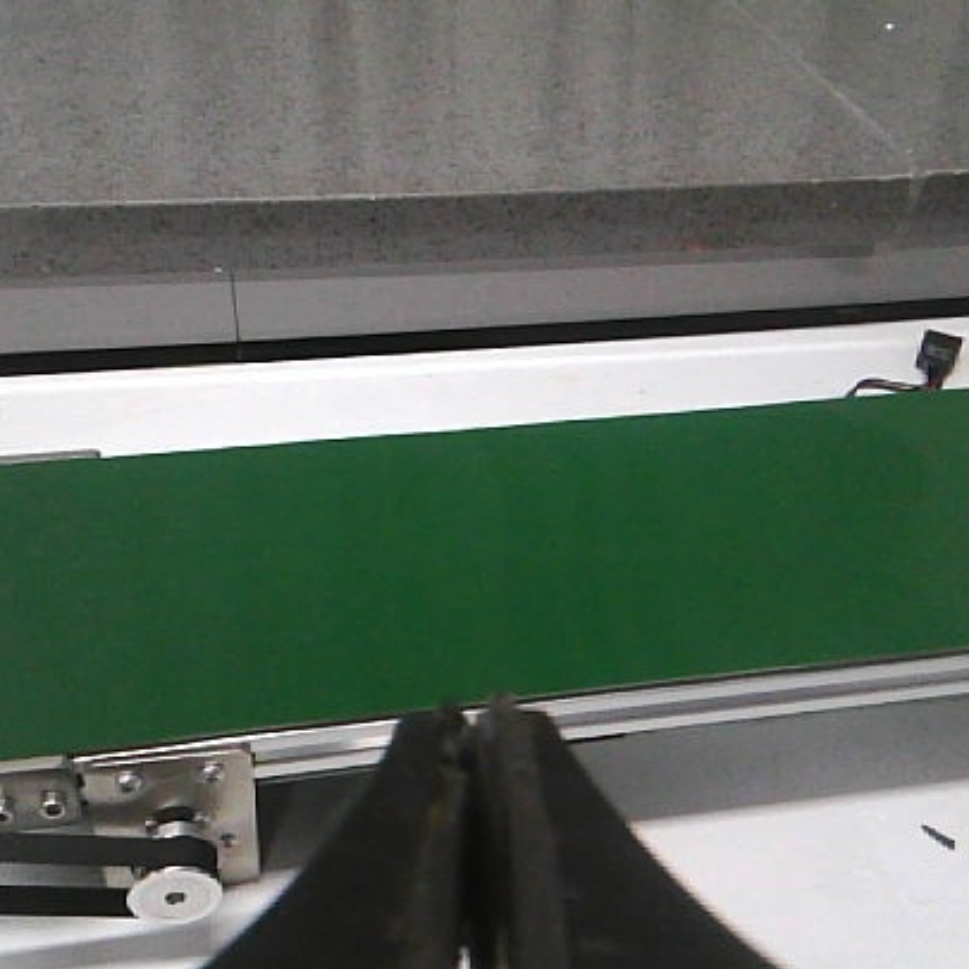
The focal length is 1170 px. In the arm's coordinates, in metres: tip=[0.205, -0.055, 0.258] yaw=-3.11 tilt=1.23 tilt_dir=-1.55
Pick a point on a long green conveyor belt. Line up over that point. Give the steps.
Long green conveyor belt: pixel (53, 607)
Spot straight below the gripper: below the image
Gap right in the image ≈ -0.131 m
Gap up in the image ≈ 0.222 m
Image right, in the arm's axes = (cos(yaw), sin(yaw)) = (cos(-3.11), sin(-3.11)) = (-1.000, -0.032)
Image up, in the arm's axes = (-sin(yaw), cos(yaw)) = (0.032, -1.000)
Move = gap right * image right + gap up * image up = -0.131 * (-1.000, -0.032) + 0.222 * (0.032, -1.000) = (0.138, -0.218) m
Target = tip + move = (0.205, -0.055) + (0.138, -0.218) = (0.343, -0.273) m
Distance to move = sqrt(0.138^2 + (-0.218)^2) = 0.258 m
Already lined up (within 0.02 m)? 0.258 >= 0.02, so no
